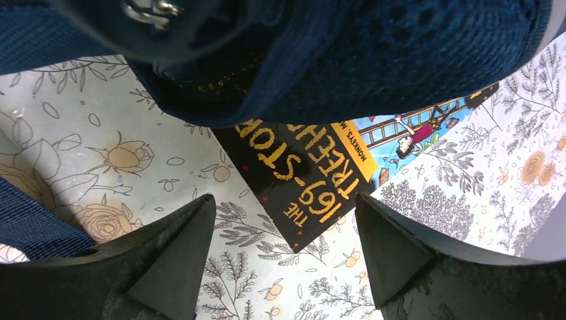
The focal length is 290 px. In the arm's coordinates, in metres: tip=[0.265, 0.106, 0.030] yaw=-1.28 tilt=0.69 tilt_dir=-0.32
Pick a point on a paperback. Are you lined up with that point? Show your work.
Paperback: at (304, 171)
Going straight down, the gripper lands at: (276, 191)
Offset right in the picture: about 0.016 m
Offset up in the picture: about 0.010 m
Picture right, in the arm's axes = (cos(yaw), sin(yaw)) = (cos(-1.28), sin(-1.28)) = (0.287, -0.958)
Picture up, in the arm's axes = (-sin(yaw), cos(yaw)) = (0.958, 0.287)
Move = offset right * picture right + offset up * picture up = 0.016 * (0.287, -0.958) + 0.010 * (0.958, 0.287) = (0.014, -0.012) m
Target = tip + move = (0.265, 0.106) + (0.014, -0.012) = (0.279, 0.094) m
Length of the move = sqrt(0.014^2 + (-0.012)^2) = 0.018 m
Lined up (within 0.02 m)? 0.018 < 0.02, so yes
